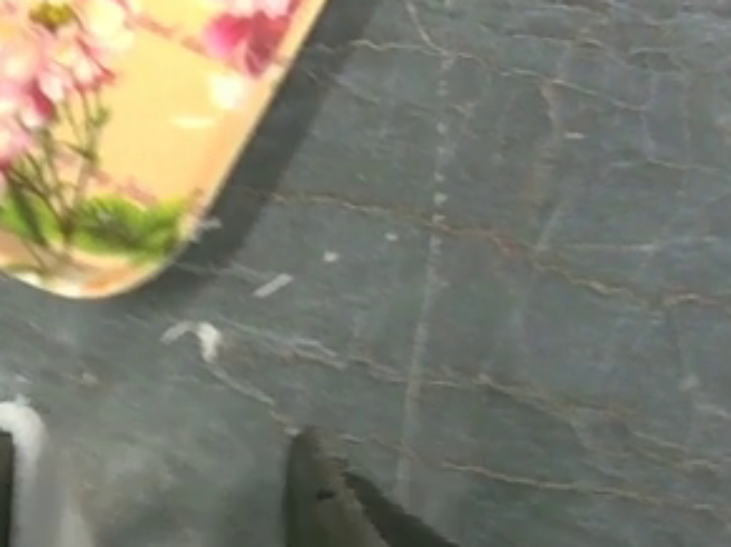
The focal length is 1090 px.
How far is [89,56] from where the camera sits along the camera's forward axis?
23.7 centimetres

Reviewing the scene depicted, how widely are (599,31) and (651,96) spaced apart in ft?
0.057

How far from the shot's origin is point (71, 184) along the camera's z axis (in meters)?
0.231

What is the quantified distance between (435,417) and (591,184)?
0.056 m

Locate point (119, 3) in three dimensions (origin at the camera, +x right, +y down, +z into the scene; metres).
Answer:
(-0.055, -0.060, 0.240)

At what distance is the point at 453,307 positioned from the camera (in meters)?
0.222

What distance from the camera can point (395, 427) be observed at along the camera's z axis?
0.216 m

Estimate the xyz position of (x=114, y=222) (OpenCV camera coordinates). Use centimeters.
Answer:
(-5.4, -1.1, 22.8)

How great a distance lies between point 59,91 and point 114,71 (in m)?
0.013

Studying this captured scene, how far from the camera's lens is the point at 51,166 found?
0.761 ft

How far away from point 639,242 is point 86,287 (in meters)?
0.108

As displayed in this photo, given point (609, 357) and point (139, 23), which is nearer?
point (609, 357)

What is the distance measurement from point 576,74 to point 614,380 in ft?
0.206

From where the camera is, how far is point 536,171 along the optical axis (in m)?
0.228

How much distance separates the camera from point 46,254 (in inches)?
8.72

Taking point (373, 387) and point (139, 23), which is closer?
point (373, 387)

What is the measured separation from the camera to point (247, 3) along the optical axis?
9.39 inches

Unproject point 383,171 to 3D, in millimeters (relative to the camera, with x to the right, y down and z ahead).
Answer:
(3, -21, 230)

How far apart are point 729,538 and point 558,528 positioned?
0.096 ft

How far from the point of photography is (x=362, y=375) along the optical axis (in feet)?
0.719
